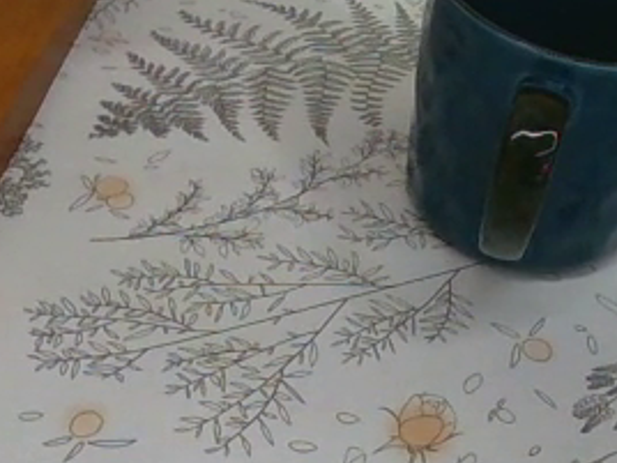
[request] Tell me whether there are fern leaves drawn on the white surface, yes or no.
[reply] Yes, there are
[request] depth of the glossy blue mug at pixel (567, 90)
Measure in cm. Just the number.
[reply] 23.3
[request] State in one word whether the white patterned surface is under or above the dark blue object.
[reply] Under
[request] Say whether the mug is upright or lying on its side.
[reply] Upright
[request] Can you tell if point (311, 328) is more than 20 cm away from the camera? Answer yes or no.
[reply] Yes.
